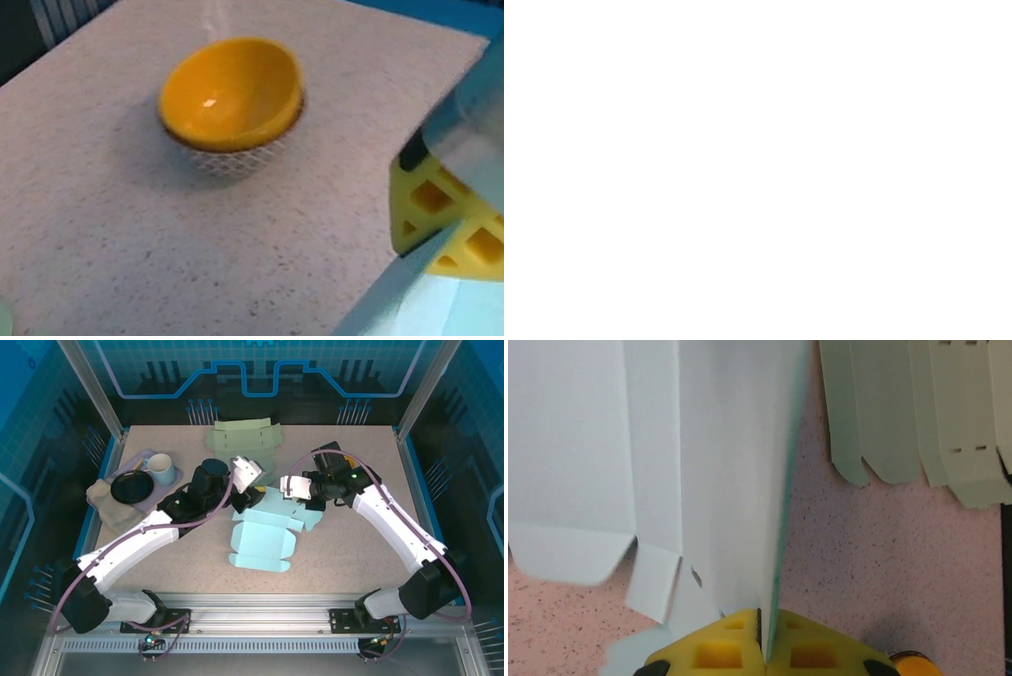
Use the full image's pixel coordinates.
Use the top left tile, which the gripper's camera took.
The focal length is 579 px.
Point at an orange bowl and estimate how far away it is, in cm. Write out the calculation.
Location: (230, 96)
Edges: (160, 95), (303, 95)
Size in the image = 303 - 160 = 143 px
True size ~ 11.2 cm
Depth = focal length * true size / size in the image = 579 * 11.2 / 143 = 45.3 cm
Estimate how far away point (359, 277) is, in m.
0.417
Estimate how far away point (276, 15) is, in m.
0.637
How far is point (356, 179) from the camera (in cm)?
47.4
